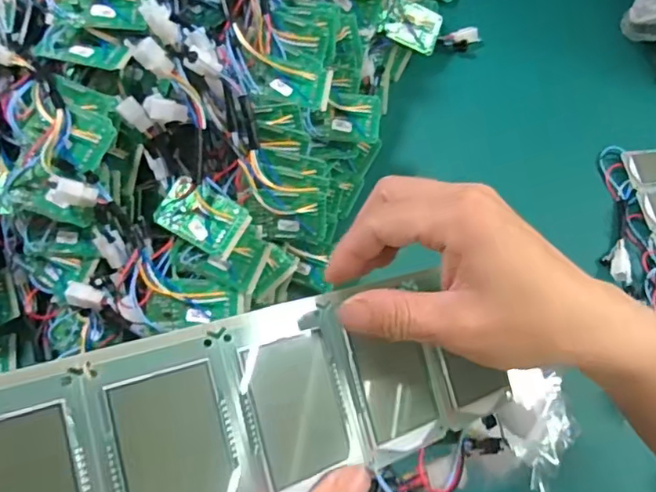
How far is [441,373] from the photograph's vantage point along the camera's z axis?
0.270 metres

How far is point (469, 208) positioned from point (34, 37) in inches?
19.18

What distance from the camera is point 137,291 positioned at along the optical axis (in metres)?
0.505

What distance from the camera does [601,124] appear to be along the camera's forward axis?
0.721 meters

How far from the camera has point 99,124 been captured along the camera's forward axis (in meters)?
0.506

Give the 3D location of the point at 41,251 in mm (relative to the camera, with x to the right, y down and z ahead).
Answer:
(-249, 4, 528)

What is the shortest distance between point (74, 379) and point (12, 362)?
42.8cm

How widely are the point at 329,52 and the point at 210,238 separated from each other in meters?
0.215

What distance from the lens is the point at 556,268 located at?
0.677 feet

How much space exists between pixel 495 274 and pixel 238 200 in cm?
35.9

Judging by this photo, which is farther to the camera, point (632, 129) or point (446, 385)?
point (632, 129)

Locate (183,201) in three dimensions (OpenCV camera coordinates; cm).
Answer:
(-12.5, -4.0, 51.5)

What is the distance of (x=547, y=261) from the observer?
0.206 meters

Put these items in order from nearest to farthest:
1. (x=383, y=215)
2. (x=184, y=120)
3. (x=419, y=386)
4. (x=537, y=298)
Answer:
(x=537, y=298) < (x=383, y=215) < (x=419, y=386) < (x=184, y=120)

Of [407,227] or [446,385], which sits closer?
[407,227]

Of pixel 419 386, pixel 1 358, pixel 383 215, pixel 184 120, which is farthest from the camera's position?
pixel 1 358

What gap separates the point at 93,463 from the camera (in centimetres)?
20.2

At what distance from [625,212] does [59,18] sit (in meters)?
0.582

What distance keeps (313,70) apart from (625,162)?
1.161ft

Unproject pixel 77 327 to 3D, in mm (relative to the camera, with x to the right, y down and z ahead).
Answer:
(-229, 75, 552)

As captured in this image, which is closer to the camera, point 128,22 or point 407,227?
point 407,227

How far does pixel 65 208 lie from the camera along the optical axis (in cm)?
51.4

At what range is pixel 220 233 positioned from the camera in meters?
0.506
